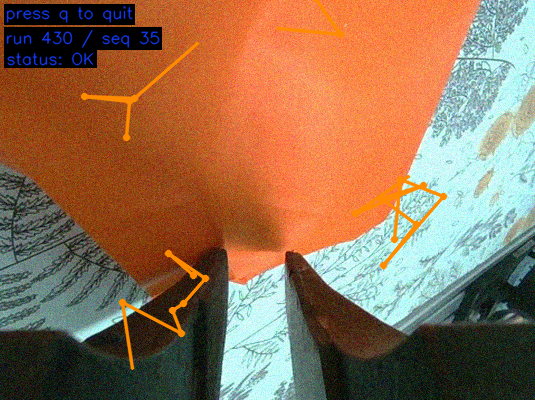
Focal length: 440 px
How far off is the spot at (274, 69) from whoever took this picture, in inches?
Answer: 4.8 in
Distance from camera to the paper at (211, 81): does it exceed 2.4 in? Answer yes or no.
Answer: Yes
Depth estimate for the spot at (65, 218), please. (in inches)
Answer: 4.2 in
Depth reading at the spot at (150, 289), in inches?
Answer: 5.4 in
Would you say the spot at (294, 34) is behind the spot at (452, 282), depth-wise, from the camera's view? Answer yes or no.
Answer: No
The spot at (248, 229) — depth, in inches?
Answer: 5.8 in
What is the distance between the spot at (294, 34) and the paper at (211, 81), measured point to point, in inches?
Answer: 1.1 in
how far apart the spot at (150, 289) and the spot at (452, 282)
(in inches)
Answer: 11.3 in
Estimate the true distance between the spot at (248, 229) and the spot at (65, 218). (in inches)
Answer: 2.4 in
